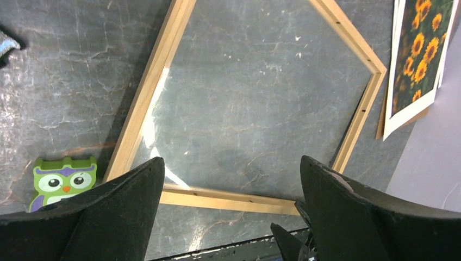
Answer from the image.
- hand lateral shift for the pane: 3.7cm right.
- end effector to the pane axial: 17.1cm.
